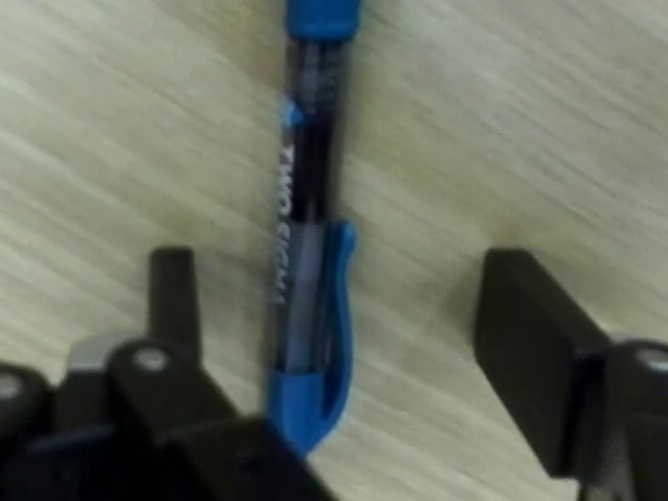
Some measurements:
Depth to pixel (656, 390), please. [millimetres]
128 millimetres
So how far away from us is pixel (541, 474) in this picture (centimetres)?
19.8 centimetres
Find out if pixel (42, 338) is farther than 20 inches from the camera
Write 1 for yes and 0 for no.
0
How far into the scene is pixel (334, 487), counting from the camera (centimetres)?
19.2 centimetres
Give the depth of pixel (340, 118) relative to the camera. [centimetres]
14.8 centimetres
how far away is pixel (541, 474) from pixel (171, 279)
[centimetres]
9.0 centimetres
